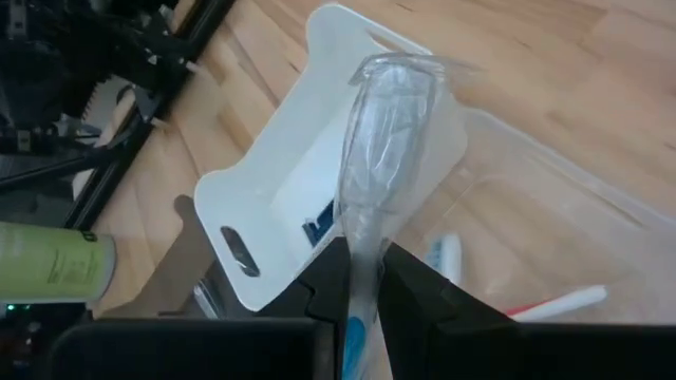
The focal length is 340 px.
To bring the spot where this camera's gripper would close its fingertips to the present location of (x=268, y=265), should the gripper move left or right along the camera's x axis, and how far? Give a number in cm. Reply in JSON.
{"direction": "left", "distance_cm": 6.4}

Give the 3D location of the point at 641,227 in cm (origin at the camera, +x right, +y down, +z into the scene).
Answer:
(16.8, 1.9, 18.5)

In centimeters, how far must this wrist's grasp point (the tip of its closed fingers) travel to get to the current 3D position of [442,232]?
15.1

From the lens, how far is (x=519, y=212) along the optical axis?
21.9 centimetres

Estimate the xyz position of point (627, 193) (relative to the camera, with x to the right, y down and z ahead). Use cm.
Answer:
(16.6, 0.0, 19.1)

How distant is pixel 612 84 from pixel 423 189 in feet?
0.424

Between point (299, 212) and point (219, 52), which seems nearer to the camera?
point (299, 212)

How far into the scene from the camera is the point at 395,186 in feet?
0.348

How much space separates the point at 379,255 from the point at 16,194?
0.672 meters

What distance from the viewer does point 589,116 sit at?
20.8 centimetres

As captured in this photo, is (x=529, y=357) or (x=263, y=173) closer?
(x=529, y=357)

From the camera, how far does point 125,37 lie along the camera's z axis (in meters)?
0.456

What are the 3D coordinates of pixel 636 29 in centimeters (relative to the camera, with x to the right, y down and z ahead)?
(18.2, -9.9, 20.5)

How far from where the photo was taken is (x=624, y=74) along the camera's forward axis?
202 millimetres

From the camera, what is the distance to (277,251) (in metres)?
0.299

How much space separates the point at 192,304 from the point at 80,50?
13.46 inches

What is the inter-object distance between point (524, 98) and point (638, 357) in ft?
0.776

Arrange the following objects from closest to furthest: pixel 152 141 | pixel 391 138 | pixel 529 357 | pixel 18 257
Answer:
pixel 529 357 → pixel 391 138 → pixel 18 257 → pixel 152 141

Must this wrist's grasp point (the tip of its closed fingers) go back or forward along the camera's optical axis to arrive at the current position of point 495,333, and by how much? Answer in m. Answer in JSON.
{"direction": "back", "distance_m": 0.069}

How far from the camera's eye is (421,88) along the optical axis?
11.4 centimetres

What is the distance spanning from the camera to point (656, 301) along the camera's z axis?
0.579 ft

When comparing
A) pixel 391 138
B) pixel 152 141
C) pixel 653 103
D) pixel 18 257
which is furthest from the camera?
pixel 152 141

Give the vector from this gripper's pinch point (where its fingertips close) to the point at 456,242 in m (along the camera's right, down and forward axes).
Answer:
(0.073, 0.015, 0.124)

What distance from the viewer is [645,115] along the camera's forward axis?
19.2 cm

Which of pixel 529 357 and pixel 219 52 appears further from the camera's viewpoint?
pixel 219 52

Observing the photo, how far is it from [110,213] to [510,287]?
0.641m

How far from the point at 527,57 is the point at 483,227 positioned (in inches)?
4.87
